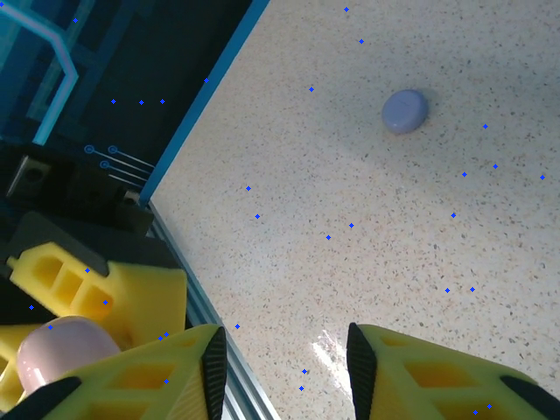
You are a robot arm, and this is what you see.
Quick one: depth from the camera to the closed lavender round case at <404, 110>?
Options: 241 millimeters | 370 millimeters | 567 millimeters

370 millimeters

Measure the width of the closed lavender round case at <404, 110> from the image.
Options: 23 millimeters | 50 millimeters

50 millimeters

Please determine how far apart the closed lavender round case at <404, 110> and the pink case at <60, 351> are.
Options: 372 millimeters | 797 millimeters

372 millimeters

